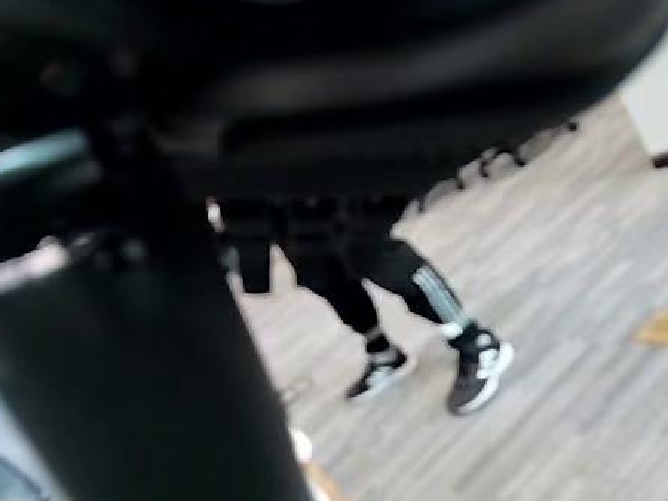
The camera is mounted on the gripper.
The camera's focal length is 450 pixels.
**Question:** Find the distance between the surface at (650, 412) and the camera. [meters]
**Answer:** 0.934 metres

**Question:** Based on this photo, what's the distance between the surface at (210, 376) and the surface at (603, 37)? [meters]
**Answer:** 0.069 metres

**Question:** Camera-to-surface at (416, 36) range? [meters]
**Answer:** 0.056 metres

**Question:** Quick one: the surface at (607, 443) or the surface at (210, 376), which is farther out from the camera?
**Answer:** the surface at (607, 443)

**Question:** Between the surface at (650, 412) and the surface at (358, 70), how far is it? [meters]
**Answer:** 1.148 metres

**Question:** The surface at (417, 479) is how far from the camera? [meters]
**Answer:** 1.127 metres

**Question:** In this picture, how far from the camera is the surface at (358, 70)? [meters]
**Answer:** 0.056 metres

